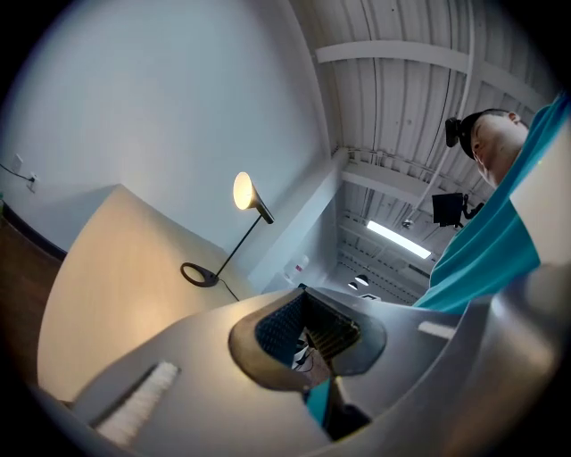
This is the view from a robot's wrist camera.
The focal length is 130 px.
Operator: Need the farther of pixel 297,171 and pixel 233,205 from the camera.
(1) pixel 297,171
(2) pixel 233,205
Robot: 1
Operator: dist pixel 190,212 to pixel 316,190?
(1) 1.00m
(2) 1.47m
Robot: 2
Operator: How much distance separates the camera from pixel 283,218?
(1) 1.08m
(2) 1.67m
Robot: 2
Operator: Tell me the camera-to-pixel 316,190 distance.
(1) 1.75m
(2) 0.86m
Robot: 1
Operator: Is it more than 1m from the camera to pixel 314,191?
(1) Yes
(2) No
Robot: 1
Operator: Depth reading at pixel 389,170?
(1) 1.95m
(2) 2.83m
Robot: 1
